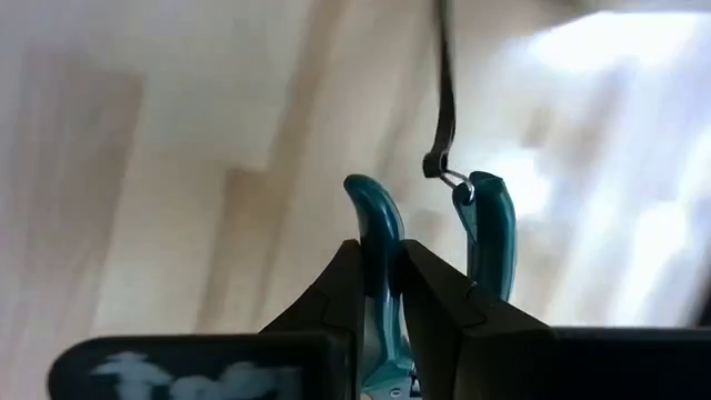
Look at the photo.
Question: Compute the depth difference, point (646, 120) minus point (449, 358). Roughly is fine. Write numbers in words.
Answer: Nineteen centimetres

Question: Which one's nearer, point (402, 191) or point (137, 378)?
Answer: Point (137, 378)

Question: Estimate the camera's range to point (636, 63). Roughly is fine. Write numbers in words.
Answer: Twenty-four centimetres

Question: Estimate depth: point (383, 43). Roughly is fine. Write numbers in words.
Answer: Sixteen centimetres

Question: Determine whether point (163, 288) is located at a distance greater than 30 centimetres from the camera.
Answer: No

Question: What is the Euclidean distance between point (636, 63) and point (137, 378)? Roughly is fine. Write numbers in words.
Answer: Thirty-one centimetres

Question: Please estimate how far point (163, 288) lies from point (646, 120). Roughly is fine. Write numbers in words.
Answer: Thirty-two centimetres

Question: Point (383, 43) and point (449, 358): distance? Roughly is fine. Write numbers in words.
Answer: Fourteen centimetres

